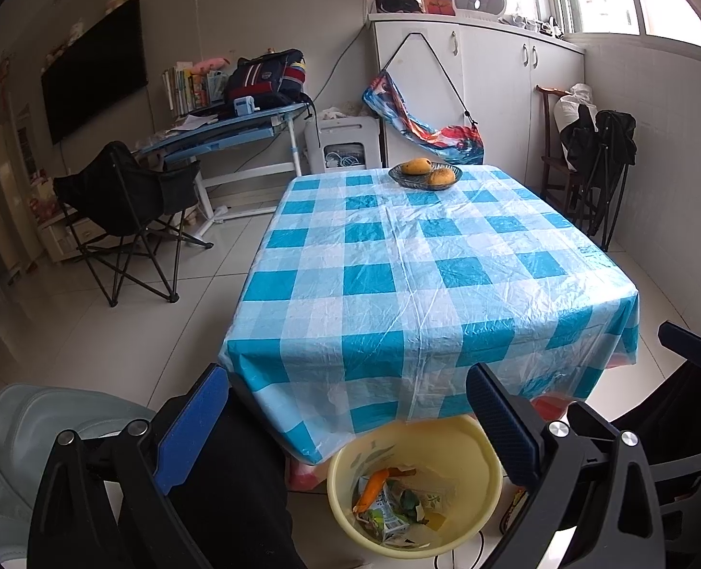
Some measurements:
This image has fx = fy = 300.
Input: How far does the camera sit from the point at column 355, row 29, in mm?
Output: 1107 mm
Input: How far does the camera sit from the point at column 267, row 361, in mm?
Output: 261 mm
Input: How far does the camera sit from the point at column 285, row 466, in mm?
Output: 336 mm
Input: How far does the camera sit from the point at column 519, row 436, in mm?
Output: 67 mm
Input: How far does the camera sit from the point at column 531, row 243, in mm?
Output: 351 mm
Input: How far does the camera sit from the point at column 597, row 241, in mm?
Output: 1084 mm
